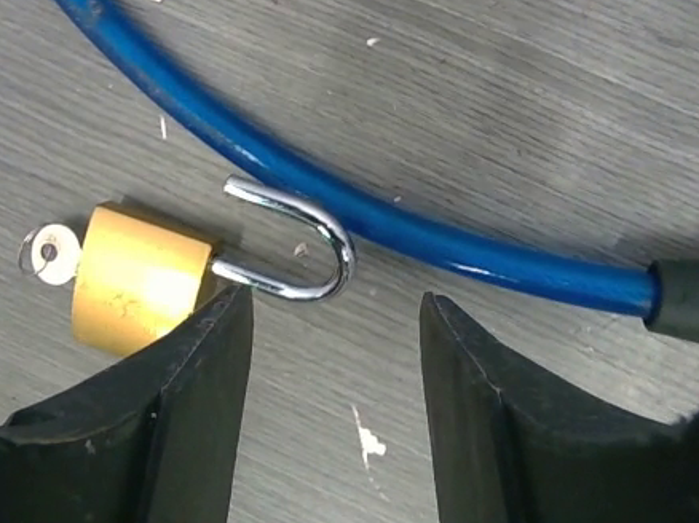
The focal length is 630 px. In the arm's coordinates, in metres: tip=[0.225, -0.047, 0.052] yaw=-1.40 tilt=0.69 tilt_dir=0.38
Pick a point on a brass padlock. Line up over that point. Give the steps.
Brass padlock: at (141, 270)
Where the gripper would land: (354, 265)
Gap right in the image ~ -0.062 m
Gap up in the image ~ -0.002 m
Image right, in the arm's axes = (cos(yaw), sin(yaw)) = (cos(-1.40), sin(-1.40)) = (0.170, -0.985)
Image up, in the arm's axes = (-sin(yaw), cos(yaw)) = (0.985, 0.170)
Move = gap right * image right + gap up * image up = -0.062 * (0.170, -0.985) + (-0.002) * (0.985, 0.170) = (-0.013, 0.061) m
New position = tip + move = (0.225, -0.047) + (-0.013, 0.061) = (0.212, 0.014) m
Length of the move = sqrt((-0.013)**2 + 0.061**2) = 0.062 m
Lined up to begin with (within 0.02 m)? 0.062 >= 0.02, so no
